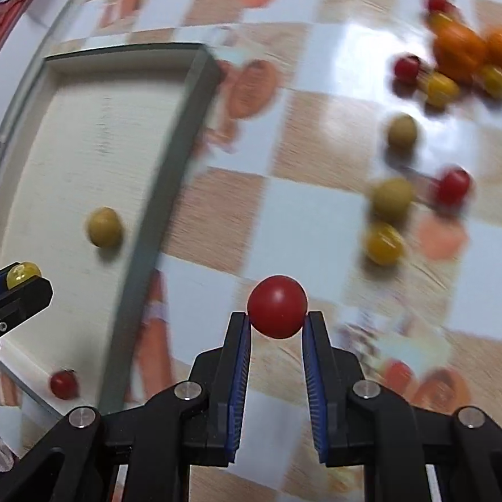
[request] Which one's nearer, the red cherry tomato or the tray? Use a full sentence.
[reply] For the red cherry tomato versus the tray, closer to the camera is the red cherry tomato.
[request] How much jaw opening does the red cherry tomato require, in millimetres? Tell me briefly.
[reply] The red cherry tomato is roughly 20 mm across.
